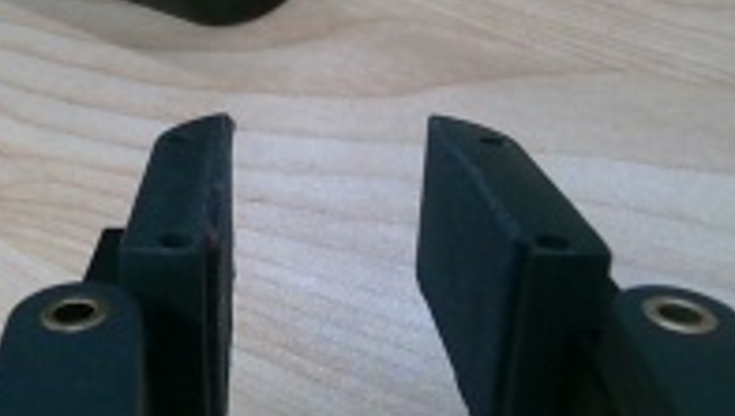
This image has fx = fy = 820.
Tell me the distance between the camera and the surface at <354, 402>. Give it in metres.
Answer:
0.143
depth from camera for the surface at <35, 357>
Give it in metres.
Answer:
0.063
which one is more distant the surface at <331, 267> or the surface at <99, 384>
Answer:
surface at <331, 267>
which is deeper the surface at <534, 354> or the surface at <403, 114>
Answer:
surface at <403, 114>
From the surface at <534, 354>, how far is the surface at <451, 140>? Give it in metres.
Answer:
0.029
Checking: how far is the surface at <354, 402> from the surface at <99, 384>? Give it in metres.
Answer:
0.087
